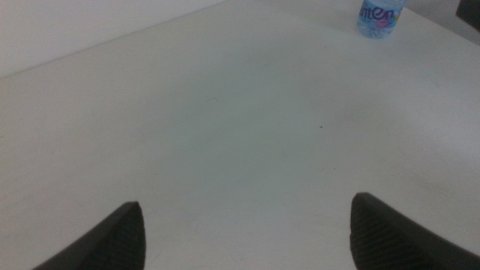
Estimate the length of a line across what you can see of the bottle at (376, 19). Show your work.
True span ≈ 6.3 cm
Endpoints: (358, 19), (397, 19)
Apparent span = 397 − 358 = 39 px
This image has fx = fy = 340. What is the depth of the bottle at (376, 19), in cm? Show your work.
Depth = focal length × true span / apparent span = 340 × 6.3 / 39 = 54.9 cm
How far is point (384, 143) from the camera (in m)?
0.447
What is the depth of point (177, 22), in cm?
63.8
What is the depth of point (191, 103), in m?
0.497
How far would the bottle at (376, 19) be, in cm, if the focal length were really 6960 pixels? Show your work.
Depth = focal length × true span / apparent span = 6960 × 6.3 / 39 = 1124.3 cm
